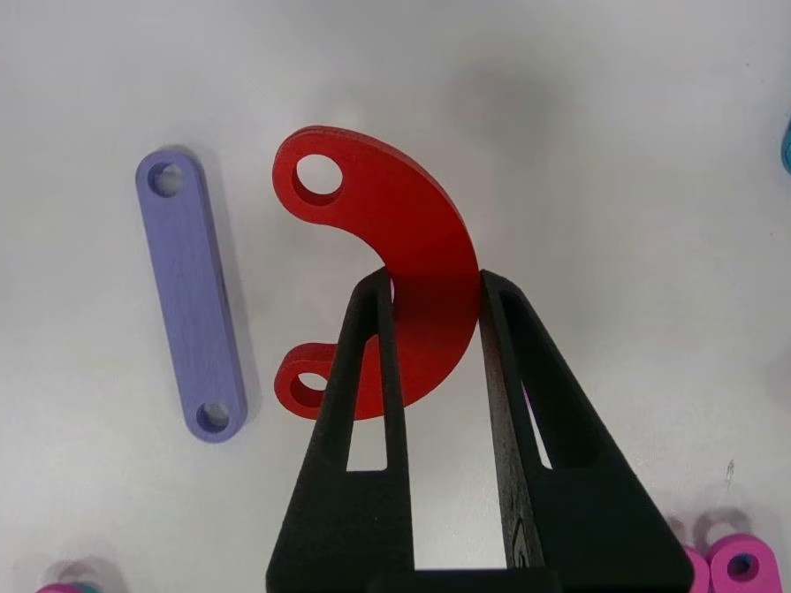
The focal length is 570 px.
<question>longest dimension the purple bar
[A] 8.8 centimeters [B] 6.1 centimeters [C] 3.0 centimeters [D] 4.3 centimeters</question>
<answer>A</answer>
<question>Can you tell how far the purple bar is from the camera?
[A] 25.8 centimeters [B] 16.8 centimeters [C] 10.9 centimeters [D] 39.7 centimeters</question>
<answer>B</answer>
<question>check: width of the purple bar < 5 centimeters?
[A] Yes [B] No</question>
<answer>A</answer>
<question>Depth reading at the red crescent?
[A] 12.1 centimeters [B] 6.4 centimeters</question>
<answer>A</answer>
